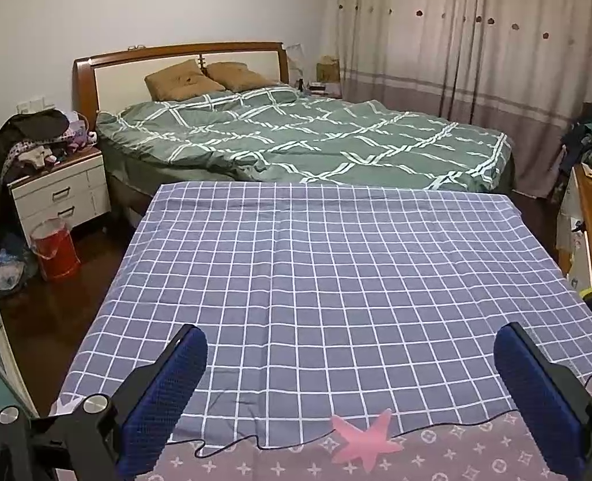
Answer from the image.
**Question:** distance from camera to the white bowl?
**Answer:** This photo doesn't show any white bowl.

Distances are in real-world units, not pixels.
**Question:** So how far is the spot at pixel (457, 140) from the spot at pixel (385, 458)?
**Answer:** 1.87 metres.

**Question:** How much distance separates the camera from the pink star?
**Answer:** 0.25 metres.

